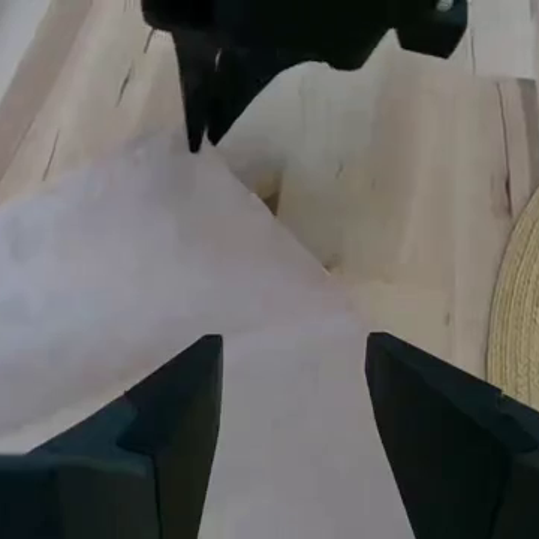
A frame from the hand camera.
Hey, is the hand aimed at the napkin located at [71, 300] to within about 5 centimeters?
no

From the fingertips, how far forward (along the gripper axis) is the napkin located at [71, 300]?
0.115 meters

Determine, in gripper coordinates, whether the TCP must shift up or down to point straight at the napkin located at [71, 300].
down

